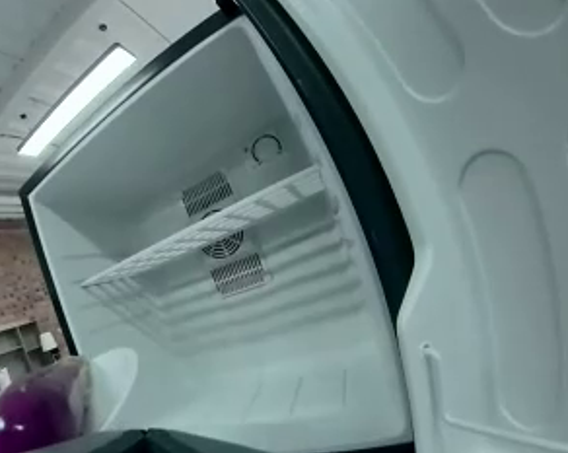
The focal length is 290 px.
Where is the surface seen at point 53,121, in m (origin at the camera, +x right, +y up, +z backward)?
(-1.543, 0.868, -1.677)

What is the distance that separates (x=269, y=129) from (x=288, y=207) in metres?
0.123

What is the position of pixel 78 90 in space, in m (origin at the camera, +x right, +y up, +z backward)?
(-1.247, 1.000, -1.613)

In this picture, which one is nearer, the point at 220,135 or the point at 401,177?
the point at 401,177

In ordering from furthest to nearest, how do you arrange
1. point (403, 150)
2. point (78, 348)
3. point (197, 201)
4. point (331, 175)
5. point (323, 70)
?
point (197, 201) > point (78, 348) > point (331, 175) > point (323, 70) > point (403, 150)

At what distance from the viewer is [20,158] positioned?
216.7cm

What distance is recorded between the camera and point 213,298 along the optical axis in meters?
0.491

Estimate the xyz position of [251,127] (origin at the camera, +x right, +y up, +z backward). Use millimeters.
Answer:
(-42, 151, -460)

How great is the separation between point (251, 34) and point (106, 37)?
224.3cm

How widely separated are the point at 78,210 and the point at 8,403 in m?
0.402

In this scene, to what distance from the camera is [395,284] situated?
0.196 metres

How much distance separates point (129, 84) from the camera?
0.295 m

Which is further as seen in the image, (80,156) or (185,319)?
(185,319)

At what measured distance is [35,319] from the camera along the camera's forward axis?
218.9cm

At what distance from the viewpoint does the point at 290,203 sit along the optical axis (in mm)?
428

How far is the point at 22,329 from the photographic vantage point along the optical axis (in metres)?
1.911

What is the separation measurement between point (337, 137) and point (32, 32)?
88.53 inches

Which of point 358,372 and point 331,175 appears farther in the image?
point 358,372

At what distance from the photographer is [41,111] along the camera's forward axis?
6.308ft

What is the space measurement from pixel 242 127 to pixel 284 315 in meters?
0.295

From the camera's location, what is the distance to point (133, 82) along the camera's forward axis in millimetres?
295

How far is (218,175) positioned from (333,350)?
332 mm

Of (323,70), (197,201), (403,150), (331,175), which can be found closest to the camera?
(403,150)
